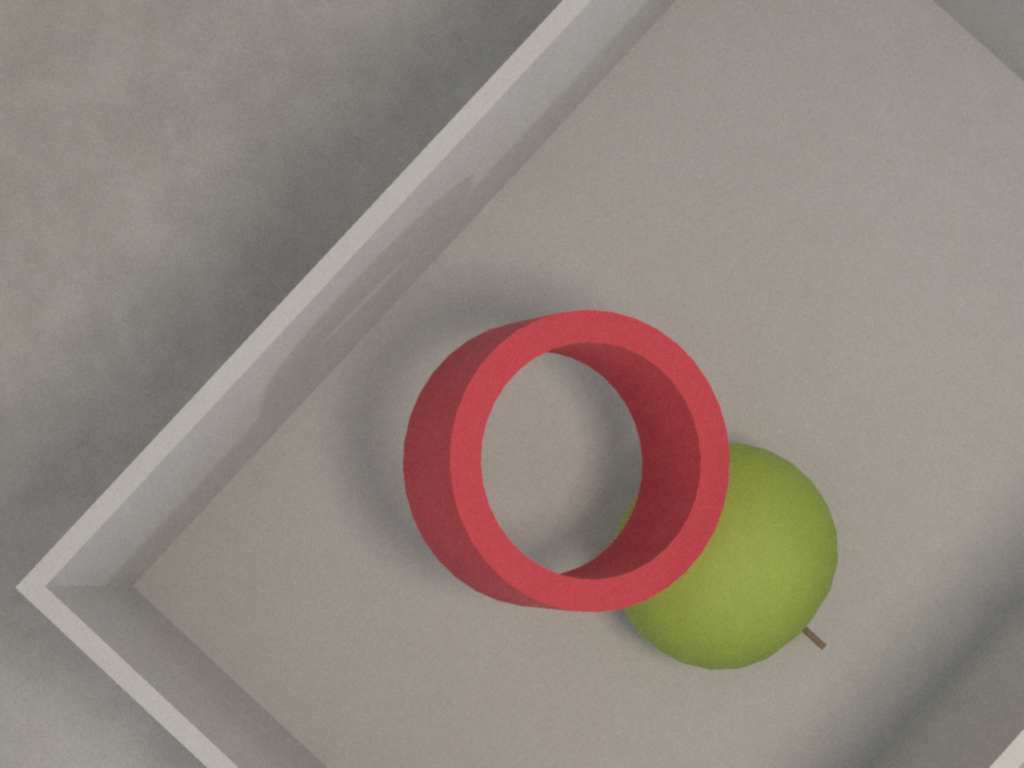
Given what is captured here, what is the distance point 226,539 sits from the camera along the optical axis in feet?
2.947

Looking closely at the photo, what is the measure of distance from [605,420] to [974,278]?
5.87 inches

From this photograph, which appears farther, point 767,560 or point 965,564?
point 965,564

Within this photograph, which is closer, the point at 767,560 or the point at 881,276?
the point at 767,560

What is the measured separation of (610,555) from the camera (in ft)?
2.660

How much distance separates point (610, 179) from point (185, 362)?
175mm

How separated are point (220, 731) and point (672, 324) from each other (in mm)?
248

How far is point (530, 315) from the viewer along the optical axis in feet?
2.969

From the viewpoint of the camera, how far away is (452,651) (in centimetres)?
89.5

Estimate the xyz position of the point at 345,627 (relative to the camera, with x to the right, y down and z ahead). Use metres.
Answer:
(-0.062, 0.091, 0.895)

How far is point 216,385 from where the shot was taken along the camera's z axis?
0.735 metres

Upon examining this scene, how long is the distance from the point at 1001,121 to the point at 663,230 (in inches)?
5.30

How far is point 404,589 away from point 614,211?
0.533 ft

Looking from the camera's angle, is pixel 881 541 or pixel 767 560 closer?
pixel 767 560

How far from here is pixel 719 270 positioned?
0.906m

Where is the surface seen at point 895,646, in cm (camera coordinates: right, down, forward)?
(14.3, 9.8, 89.4)

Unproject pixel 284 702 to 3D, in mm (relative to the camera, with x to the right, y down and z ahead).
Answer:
(-84, 118, 893)

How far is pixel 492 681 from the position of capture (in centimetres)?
89.4

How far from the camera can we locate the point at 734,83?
91.2 centimetres

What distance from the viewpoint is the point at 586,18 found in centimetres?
76.5

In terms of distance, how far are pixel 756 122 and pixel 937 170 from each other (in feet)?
0.232
